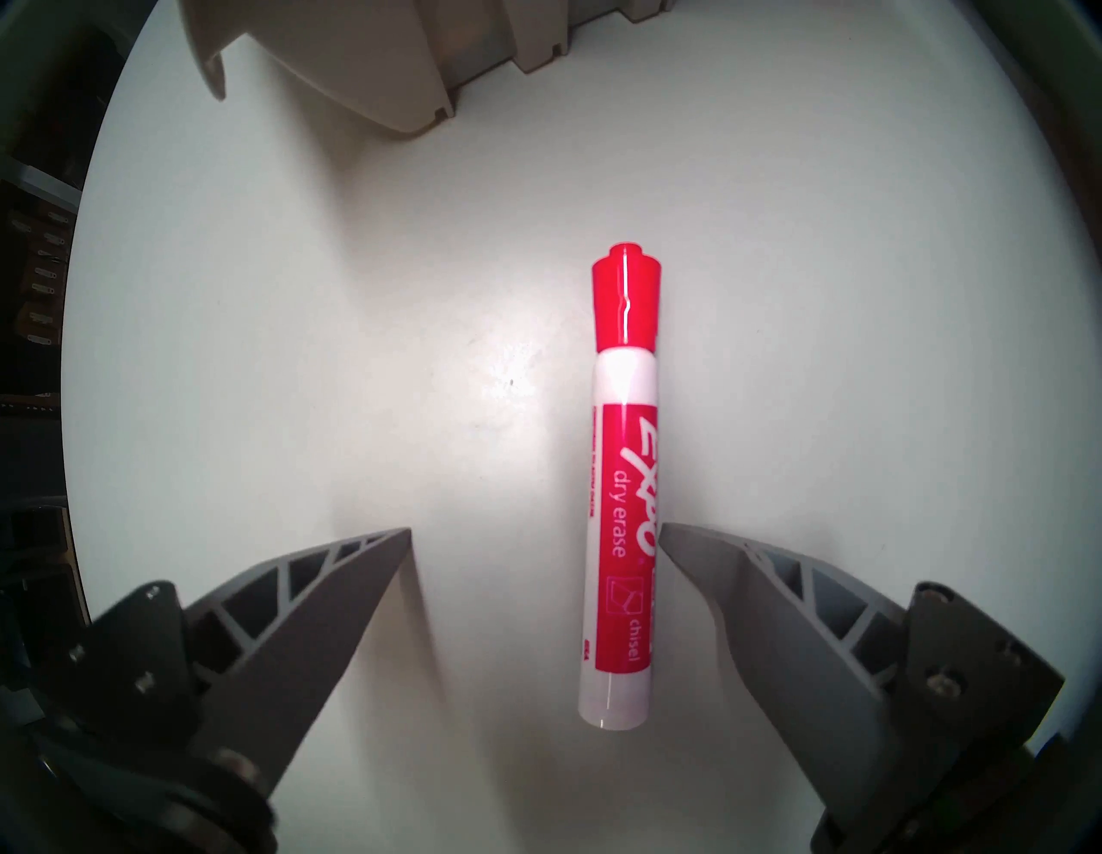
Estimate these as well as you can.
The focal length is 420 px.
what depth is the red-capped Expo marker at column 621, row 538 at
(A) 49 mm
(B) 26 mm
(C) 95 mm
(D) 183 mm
(C) 95 mm
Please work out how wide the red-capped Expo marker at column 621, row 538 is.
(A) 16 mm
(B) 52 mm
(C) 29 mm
(A) 16 mm
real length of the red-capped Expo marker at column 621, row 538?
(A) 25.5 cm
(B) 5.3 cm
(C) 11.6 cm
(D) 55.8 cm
(C) 11.6 cm
